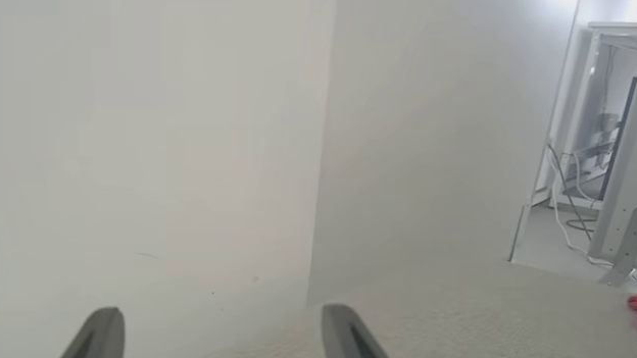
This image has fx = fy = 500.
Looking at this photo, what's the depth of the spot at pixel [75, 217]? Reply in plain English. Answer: Its depth is about 36.9 cm.
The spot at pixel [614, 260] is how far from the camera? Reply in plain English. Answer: Somewhere near 141.7 cm.
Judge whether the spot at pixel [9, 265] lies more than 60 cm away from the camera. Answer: No.
